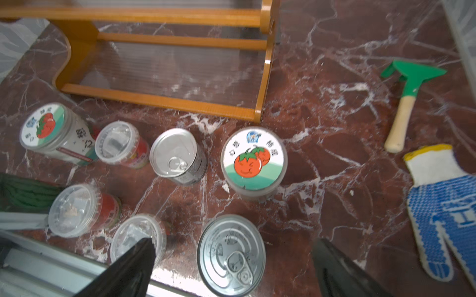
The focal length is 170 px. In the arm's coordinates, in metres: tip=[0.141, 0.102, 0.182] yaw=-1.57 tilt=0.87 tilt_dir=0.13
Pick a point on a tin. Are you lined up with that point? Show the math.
Tin: pixel (230, 250)
Where the gripper would land, going straight down: (246, 235)
Gap right in the image ≈ -0.018 m
Gap up in the image ≈ -0.014 m
Image right, in the arm's axes = (cos(yaw), sin(yaw)) = (cos(-1.57), sin(-1.57)) = (0.001, -1.000)
Image up, in the arm's axes = (-sin(yaw), cos(yaw)) = (1.000, 0.001)
Move = gap right · image right + gap up · image up = -0.018 · (0.001, -1.000) + (-0.014) · (1.000, 0.001) = (-0.014, 0.018) m
New position = tip + move = (0.141, 0.102) + (-0.014, 0.018) = (0.127, 0.120) m
Length of the move = √((-0.014)² + 0.018²) = 0.023 m
Lined up (within 0.02 m)? 0.023 ≥ 0.02, so no
